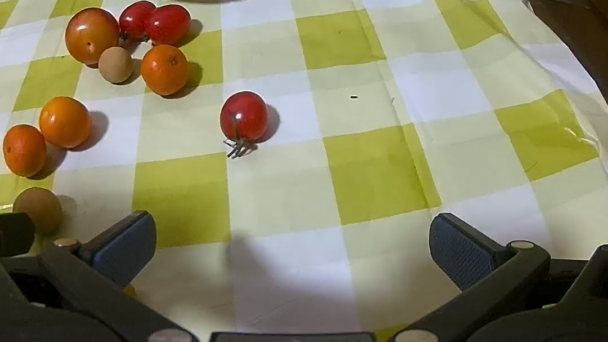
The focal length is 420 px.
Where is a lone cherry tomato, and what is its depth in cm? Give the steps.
Location: (242, 115)
Edge pixels: (237, 93), (252, 148)
Apparent size = √((252 - 237)² + (148 - 93)²) = 57 px
Physical size ≈ 3.4 cm
Distance = focal length · physical size / apparent size = 420 · 3.4 / 57 = 25.1 cm
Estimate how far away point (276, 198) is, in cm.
22.1
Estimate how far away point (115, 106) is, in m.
0.27
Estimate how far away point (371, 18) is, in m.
0.31
